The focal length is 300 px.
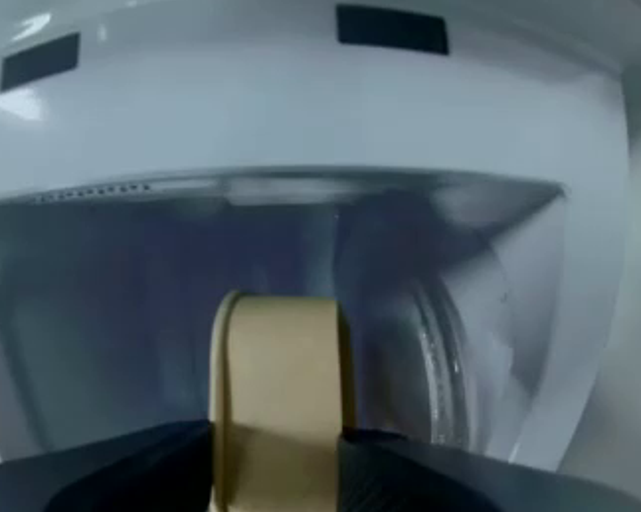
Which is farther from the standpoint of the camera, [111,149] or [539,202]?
[539,202]

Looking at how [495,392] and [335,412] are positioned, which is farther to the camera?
[495,392]

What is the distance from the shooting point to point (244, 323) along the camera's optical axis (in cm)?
9.7

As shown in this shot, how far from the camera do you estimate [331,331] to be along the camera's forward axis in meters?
0.10

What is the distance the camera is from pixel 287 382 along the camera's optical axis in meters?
0.09

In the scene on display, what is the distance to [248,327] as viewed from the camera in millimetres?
97

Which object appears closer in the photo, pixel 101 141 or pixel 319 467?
pixel 101 141

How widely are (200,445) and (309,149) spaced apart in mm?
89

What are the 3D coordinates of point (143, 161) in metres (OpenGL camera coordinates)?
(-0.039, 0.022, -0.059)

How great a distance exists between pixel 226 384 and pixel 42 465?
5.9 centimetres

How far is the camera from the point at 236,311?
99 millimetres

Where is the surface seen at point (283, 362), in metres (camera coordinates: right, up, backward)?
(-0.012, -0.035, -0.094)

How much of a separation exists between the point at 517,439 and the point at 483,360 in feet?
0.13

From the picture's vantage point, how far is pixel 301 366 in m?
0.10

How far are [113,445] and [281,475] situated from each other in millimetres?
54

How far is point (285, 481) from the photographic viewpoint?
81 mm

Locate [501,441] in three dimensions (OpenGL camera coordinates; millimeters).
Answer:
(85, -81, -113)

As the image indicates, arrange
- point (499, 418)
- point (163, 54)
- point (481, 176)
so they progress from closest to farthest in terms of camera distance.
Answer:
point (163, 54)
point (481, 176)
point (499, 418)

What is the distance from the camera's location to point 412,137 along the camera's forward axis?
0.07 m

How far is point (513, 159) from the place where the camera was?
0.07m

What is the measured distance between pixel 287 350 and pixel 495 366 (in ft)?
0.31

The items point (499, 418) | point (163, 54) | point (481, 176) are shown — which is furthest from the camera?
point (499, 418)
